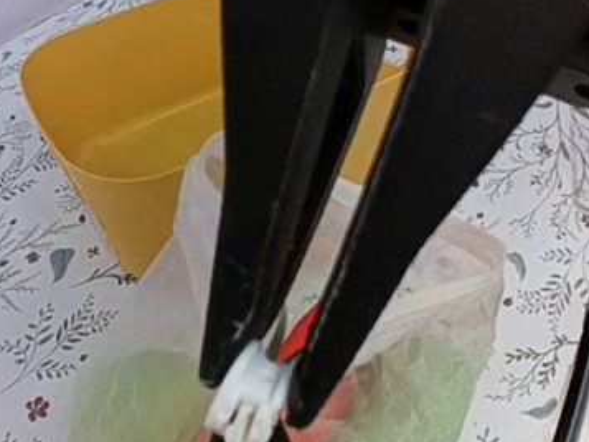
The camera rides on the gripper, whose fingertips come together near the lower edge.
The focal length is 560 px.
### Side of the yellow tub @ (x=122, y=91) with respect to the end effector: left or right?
left

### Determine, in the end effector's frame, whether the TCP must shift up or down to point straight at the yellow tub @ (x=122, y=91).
down

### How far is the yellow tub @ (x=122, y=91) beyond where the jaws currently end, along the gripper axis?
406 mm

